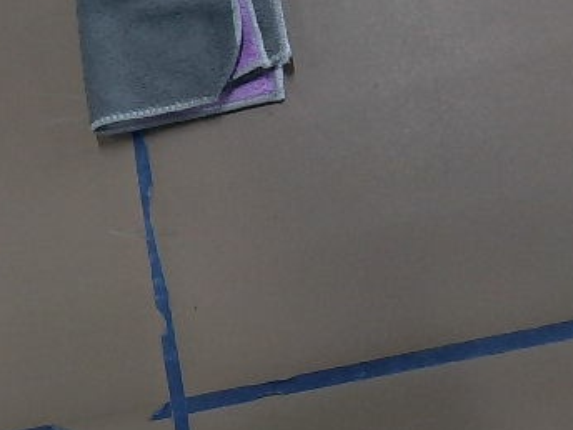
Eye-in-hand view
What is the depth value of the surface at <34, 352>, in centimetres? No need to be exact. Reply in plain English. I'd say 49 cm.
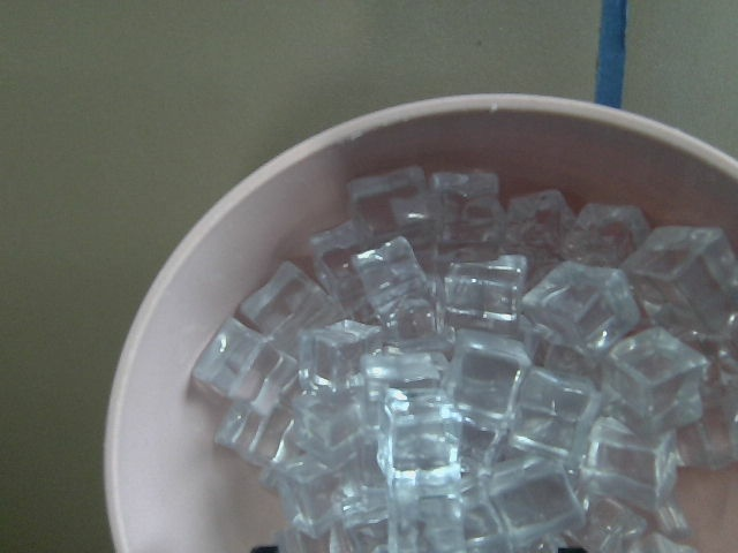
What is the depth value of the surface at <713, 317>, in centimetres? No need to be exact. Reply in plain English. I'd say 15 cm.
